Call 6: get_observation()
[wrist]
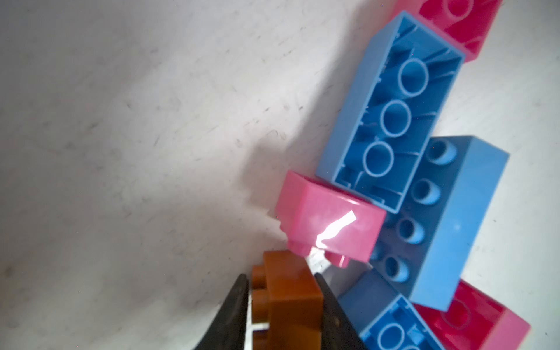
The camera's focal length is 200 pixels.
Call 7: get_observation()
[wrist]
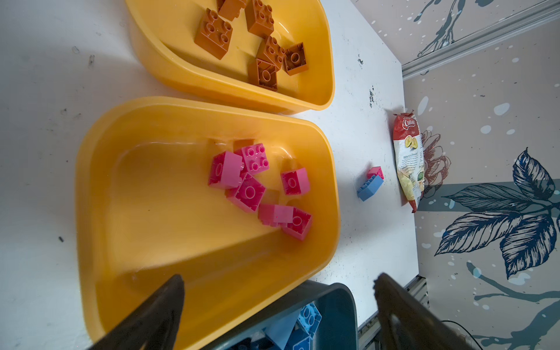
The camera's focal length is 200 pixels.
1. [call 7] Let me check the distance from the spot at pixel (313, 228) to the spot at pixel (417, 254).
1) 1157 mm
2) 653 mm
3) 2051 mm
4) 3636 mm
2) 653 mm
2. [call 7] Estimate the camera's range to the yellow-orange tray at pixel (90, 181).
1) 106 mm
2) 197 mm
1) 106 mm
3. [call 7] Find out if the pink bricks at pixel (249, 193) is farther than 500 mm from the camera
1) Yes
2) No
2) No
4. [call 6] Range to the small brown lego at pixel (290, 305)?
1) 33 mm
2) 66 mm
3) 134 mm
2) 66 mm
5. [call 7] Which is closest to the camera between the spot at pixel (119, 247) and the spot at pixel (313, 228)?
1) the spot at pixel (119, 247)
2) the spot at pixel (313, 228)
1) the spot at pixel (119, 247)
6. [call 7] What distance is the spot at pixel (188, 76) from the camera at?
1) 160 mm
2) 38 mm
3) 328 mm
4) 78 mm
1) 160 mm
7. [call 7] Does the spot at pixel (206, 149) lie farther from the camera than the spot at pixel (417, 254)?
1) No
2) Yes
1) No
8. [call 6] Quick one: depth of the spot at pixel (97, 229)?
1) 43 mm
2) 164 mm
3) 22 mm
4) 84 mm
4) 84 mm
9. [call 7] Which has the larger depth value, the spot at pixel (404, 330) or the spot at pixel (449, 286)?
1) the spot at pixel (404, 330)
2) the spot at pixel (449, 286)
2) the spot at pixel (449, 286)
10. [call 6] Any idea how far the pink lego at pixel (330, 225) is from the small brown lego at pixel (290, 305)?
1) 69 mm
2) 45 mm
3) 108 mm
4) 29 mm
4) 29 mm
